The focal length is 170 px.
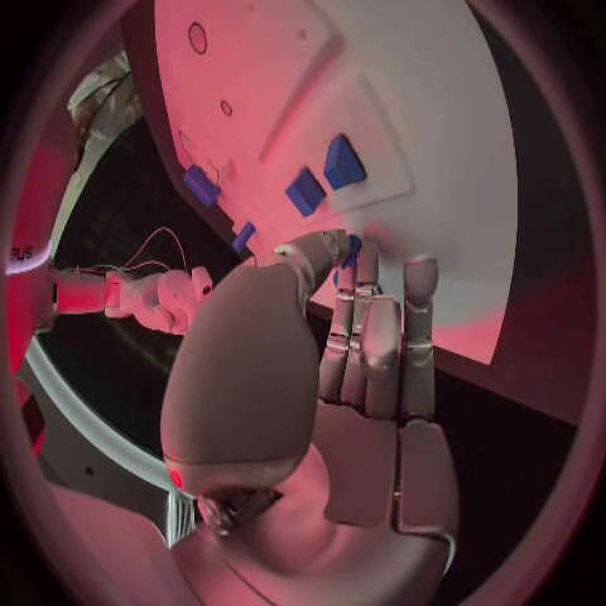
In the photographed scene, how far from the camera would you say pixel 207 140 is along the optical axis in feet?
0.429

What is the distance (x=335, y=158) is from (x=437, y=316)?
13.7 cm

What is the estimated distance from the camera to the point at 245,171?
6.05 inches

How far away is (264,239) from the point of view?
254 mm

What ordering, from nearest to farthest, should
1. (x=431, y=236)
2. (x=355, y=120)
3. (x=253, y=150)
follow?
1. (x=355, y=120)
2. (x=431, y=236)
3. (x=253, y=150)

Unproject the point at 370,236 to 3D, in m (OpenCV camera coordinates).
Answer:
(0.051, -0.040, 0.121)

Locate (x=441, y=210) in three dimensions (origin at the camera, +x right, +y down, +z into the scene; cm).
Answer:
(7.3, -3.9, 6.7)

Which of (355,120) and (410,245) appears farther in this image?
(410,245)

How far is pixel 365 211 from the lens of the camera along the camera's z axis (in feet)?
0.347

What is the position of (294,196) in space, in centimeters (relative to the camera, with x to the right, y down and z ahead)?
(-0.6, -5.6, 10.4)

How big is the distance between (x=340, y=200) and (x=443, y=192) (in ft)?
0.212

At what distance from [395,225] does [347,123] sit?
0.195 ft

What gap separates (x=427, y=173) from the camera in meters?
0.060

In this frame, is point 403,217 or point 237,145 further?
point 237,145

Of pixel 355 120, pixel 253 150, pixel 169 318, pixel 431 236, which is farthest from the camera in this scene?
pixel 169 318

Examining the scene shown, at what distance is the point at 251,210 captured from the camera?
0.215 metres

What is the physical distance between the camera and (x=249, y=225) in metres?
0.218

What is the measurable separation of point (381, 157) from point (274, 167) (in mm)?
92

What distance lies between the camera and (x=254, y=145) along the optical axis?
0.109m

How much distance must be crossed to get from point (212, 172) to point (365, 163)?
0.563 feet

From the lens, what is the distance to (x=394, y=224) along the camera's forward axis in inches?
3.82

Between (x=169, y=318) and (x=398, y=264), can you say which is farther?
(x=169, y=318)
